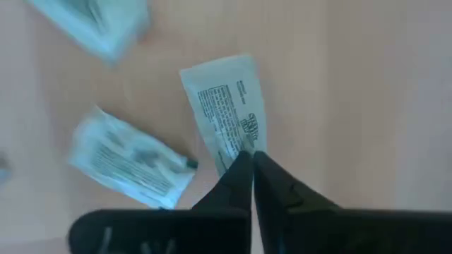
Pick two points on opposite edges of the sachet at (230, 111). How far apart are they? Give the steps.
Actual size ≈ 3.5 cm
Edge pixels: (197, 124), (263, 100)
Size in the image = √((263 - 197)² + (124 - 100)²) = 70 px
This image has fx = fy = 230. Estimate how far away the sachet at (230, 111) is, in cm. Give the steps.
Depth = focal length × actual size / size in the image = 230 × 3.5 / 70 = 11.5 cm
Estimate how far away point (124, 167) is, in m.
0.112
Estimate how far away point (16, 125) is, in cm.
10.4
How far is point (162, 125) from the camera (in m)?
0.112
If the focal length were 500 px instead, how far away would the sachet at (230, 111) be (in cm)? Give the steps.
Depth = focal length × actual size / size in the image = 500 × 3.5 / 70 = 25.0 cm
